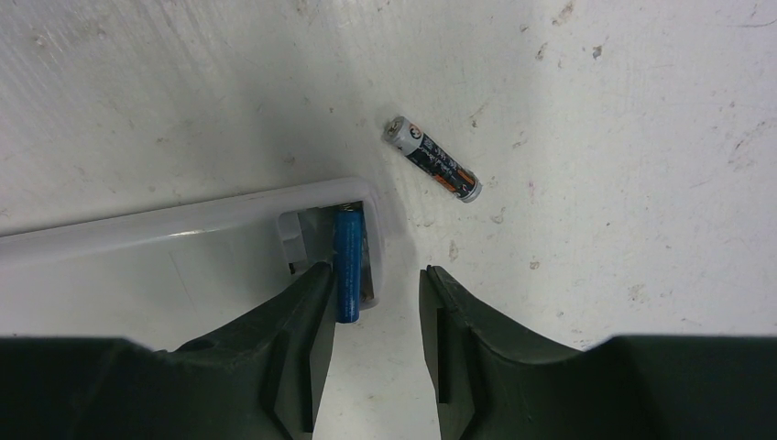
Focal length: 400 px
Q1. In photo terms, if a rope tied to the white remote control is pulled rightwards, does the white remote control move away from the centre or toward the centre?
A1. toward the centre

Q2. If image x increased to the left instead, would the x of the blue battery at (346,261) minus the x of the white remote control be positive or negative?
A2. negative

